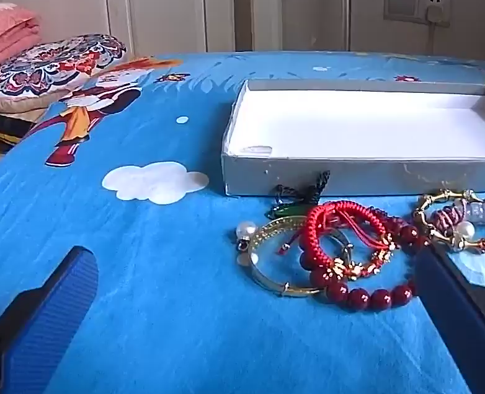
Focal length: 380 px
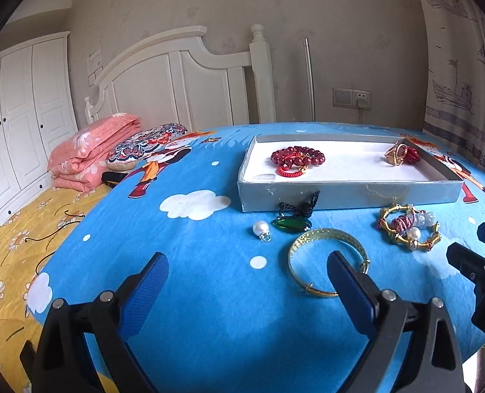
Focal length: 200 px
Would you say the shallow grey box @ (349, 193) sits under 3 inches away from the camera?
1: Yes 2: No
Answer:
2
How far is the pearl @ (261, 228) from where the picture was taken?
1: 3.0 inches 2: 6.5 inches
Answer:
2
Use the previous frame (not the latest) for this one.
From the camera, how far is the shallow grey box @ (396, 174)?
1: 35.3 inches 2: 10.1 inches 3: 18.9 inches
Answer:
2
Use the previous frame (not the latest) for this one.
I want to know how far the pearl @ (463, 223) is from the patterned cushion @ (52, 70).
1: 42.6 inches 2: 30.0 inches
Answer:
2
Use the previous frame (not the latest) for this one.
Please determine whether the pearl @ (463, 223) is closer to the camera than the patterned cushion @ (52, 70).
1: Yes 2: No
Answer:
1
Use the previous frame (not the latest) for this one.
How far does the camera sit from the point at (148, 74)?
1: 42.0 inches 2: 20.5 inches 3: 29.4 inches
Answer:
2
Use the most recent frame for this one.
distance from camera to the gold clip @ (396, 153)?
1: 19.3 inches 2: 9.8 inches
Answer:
2
